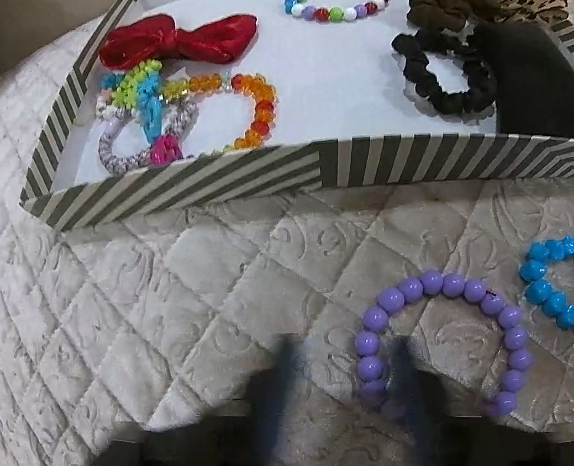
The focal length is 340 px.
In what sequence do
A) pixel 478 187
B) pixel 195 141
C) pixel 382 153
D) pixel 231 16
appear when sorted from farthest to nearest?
pixel 231 16 > pixel 195 141 > pixel 478 187 > pixel 382 153

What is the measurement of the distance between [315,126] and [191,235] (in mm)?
76

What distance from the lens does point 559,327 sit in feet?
0.345

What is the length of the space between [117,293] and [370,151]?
0.409 ft

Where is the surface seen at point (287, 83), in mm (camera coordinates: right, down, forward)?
(-2, -81, 172)

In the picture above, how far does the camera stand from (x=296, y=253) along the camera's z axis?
138mm

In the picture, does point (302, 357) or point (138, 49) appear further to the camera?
point (138, 49)

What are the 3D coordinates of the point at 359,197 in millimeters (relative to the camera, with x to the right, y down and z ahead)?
(31, -16, 144)

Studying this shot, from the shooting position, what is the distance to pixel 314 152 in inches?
4.59

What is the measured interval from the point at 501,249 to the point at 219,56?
178 millimetres

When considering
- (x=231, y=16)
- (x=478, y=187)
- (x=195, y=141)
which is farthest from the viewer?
(x=231, y=16)

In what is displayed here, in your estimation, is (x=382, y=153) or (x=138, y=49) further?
(x=138, y=49)

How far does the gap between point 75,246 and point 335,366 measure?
5.69 inches

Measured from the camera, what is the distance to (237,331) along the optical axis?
5.04 inches

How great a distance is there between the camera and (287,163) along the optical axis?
0.400ft

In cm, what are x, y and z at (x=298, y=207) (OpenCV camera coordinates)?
(0.5, -1.1, 14.6)

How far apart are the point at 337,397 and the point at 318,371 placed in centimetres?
1.2

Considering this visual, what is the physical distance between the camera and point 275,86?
17.2cm

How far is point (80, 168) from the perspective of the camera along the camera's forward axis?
17.0 cm

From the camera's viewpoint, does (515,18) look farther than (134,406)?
Yes

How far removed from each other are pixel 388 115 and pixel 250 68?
3.31 inches

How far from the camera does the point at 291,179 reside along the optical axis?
0.136 metres

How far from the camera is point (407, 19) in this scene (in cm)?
19.1
